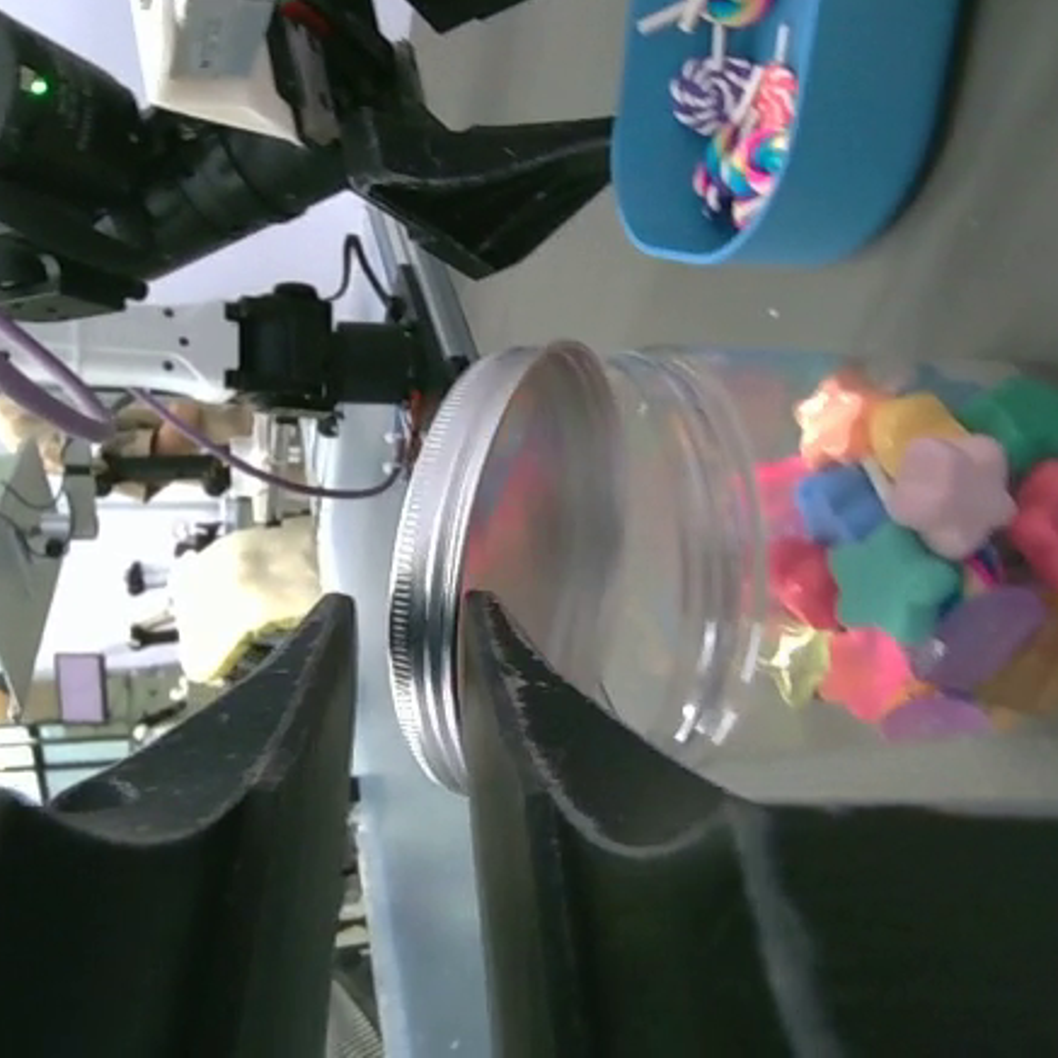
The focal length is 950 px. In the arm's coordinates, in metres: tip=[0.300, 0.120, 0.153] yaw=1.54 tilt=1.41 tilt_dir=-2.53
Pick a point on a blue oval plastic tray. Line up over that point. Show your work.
Blue oval plastic tray: at (870, 47)
Spot straight below the gripper: (628, 609)
Error right in the image ≈ -0.026 m (measured in the arm's xy plane; from this camera angle, the point appears right of the landing spot)
Error up in the image ≈ 0.121 m
Image right, in the arm's axes = (cos(yaw), sin(yaw)) = (cos(1.54), sin(1.54)) = (0.031, 1.000)
Image up, in the arm's axes = (-sin(yaw), cos(yaw)) = (-1.000, 0.031)
Move = error right × image right + error up × image up = -0.026 × (0.031, 1.000) + 0.121 × (-1.000, 0.031) = (-0.122, -0.022) m
Goal = tip + move = (0.300, 0.120) + (-0.122, -0.022) = (0.178, 0.098) m
Distance to move = √((-0.122)² + (-0.022)²) = 0.124 m
Lined up before moving (within 0.02 m)? 0.124 ≥ 0.02, so no
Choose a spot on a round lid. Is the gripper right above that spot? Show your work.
Round lid: at (509, 502)
Spot straight below the gripper: (628, 609)
Error right in the image ≈ 0.004 m
Error up in the image ≈ 0.018 m
Image right, in the arm's axes = (cos(yaw), sin(yaw)) = (cos(1.54), sin(1.54)) = (0.031, 1.000)
Image up, in the arm's axes = (-sin(yaw), cos(yaw)) = (-1.000, 0.031)
Move = error right × image right + error up × image up = 0.004 × (0.031, 1.000) + 0.018 × (-1.000, 0.031) = (-0.018, 0.005) m
Goal = tip + move = (0.300, 0.120) + (-0.018, 0.005) = (0.282, 0.125) m
Distance to move = √((-0.018)² + 0.005²) = 0.019 m
Lined up (within 0.02 m)? 0.019 < 0.02, so yes
